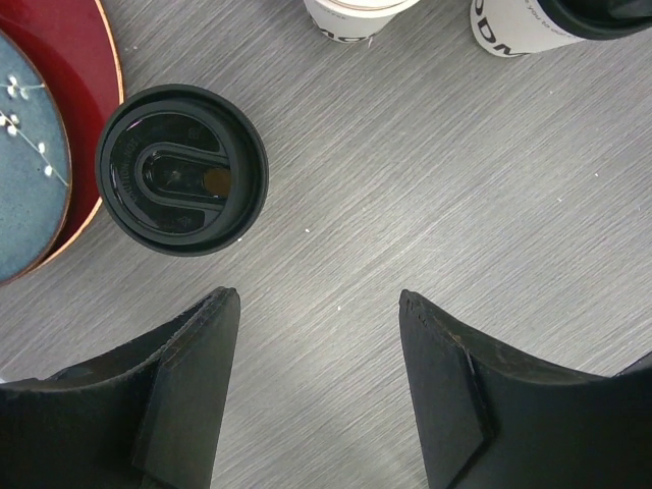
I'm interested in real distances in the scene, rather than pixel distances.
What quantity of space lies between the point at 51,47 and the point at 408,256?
0.313 m

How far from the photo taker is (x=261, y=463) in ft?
1.246

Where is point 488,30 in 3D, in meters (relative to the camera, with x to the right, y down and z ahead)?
(0.109, -0.146, 0.267)

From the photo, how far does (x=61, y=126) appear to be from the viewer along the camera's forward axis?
0.896 ft

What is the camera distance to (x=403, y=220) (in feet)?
1.077

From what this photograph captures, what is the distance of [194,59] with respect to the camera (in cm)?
29.6

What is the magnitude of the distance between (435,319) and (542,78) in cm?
28.2

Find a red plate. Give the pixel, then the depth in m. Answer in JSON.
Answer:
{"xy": [102, 71], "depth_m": 0.290}

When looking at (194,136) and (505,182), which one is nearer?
(194,136)

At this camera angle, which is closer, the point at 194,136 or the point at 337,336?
the point at 194,136

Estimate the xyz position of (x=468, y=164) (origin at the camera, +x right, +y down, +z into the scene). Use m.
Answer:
(0.113, -0.066, 0.319)

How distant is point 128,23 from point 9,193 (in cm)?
15.6

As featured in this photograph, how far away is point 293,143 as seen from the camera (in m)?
0.312

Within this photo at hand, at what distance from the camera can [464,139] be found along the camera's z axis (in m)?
0.315

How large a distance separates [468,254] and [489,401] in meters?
0.281

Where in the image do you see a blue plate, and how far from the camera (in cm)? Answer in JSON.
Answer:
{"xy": [25, 153], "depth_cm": 29.3}

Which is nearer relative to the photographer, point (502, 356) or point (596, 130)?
point (502, 356)

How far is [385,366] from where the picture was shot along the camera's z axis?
35.9 centimetres

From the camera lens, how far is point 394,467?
1.263ft

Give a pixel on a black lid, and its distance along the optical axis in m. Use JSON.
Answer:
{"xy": [181, 168], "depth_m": 0.198}
